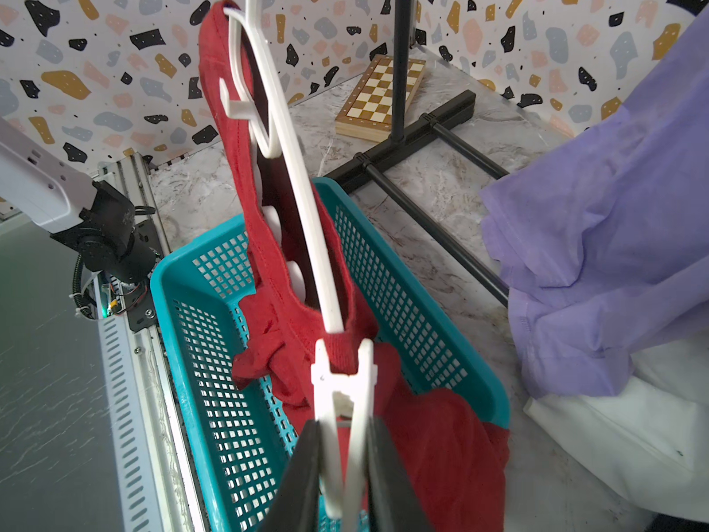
[request] Can you tell how far the point at x=141, y=383 is from the camera in mm? Tell me briefly.
[reply] 395mm from the camera.
[request] Does the point at x=518, y=219 lie farther from the camera than the white forked clothespin @ x=341, y=381? (yes/no)
[reply] Yes.
[request] Work out how far the point at x=382, y=307 is from the camera's viewpoint. Answer in mm. Tell me briefly.
[reply] Maybe 396mm.
[request] The white forked clothespin @ x=341, y=381 from the point at x=403, y=49, distance in mm? Tell me briefly.
[reply] Looks like 460mm.
[request] what depth is the point at x=522, y=218 at
Answer in mm. Tell me briefly.
[reply] Estimated at 458mm.
[request] I'd like the distance from the camera to the point at x=403, y=49. Answer in mm. Answer in a sentence.
[reply] The point at x=403, y=49 sits about 421mm away.
[request] distance from the point at x=141, y=383 to the point at x=632, y=74 in mm? Answer in a sentence.
[reply] The distance is about 843mm.
